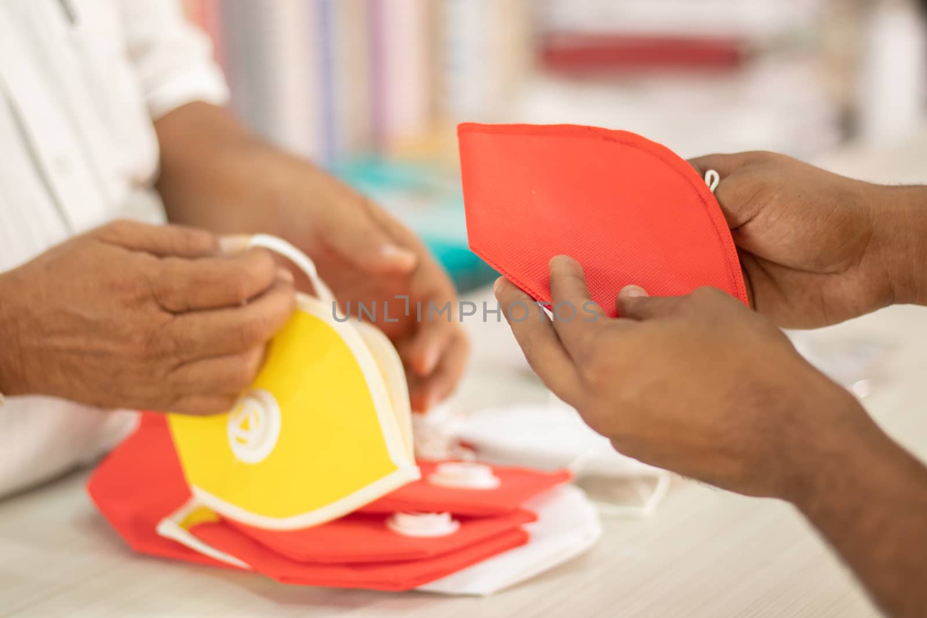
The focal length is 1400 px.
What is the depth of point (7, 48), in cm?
79.1
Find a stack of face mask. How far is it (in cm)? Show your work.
Pixel: (333, 478)
Opposite edges: (125, 441), (596, 526)
Size in pixels = √((596 − 125)² + (526 − 441)²) = 479 px
True size ≈ 22.2 cm
Depth = focal length × true size ÷ size in pixels = 1400 × 22.2 ÷ 479 = 64.9 cm
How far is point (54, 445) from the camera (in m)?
0.748
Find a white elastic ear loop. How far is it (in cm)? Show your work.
Pixel: (296, 260)
Opposite edges: (258, 233), (334, 295)
Size in pixels = √((334 − 258)² + (295 − 233)²) = 98 px
True size ≈ 4.8 cm
Depth = focal length × true size ÷ size in pixels = 1400 × 4.8 ÷ 98 = 68.6 cm
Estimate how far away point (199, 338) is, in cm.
65.7
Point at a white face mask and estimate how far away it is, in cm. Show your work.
Pixel: (558, 451)
Opposite edges: (430, 414), (665, 490)
Size in pixels = √((665 − 430)² + (490 − 414)²) = 247 px
True size ≈ 13.8 cm
Depth = focal length × true size ÷ size in pixels = 1400 × 13.8 ÷ 247 = 78.2 cm
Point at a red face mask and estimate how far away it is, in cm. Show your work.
Pixel: (591, 212)
Opposite edges: (461, 168), (736, 254)
Size in pixels = √((736 − 461)² + (254 − 168)²) = 288 px
True size ≈ 12.5 cm
Depth = focal length × true size ÷ size in pixels = 1400 × 12.5 ÷ 288 = 60.8 cm
